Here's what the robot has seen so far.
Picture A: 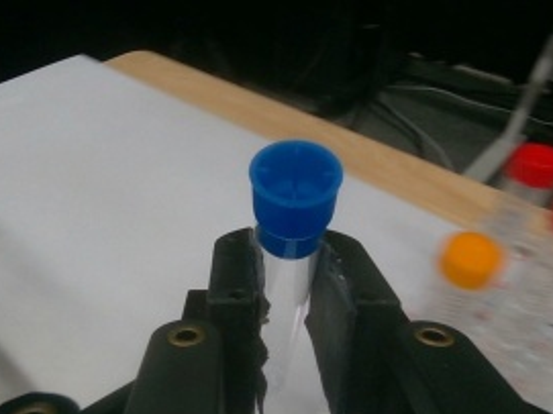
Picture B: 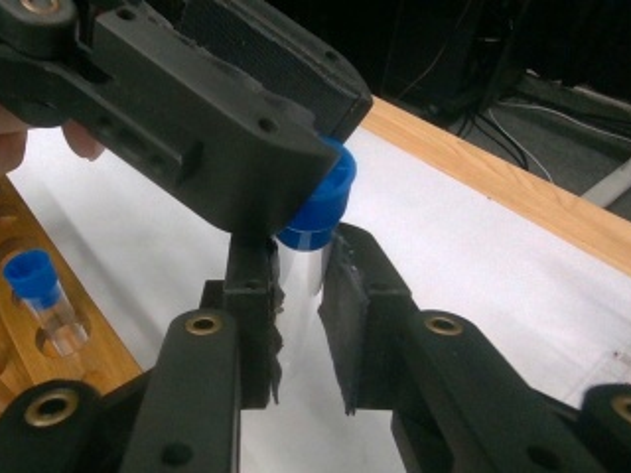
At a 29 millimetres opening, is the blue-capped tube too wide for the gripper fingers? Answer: No
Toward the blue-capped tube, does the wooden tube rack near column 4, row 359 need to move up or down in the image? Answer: up
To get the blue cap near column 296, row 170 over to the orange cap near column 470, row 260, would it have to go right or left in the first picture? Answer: right
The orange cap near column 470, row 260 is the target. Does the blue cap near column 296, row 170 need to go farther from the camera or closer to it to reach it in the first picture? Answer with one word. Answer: farther
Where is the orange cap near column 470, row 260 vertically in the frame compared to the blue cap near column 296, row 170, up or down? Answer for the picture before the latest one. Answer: down
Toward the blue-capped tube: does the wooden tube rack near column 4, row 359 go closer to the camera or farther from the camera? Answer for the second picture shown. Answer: closer
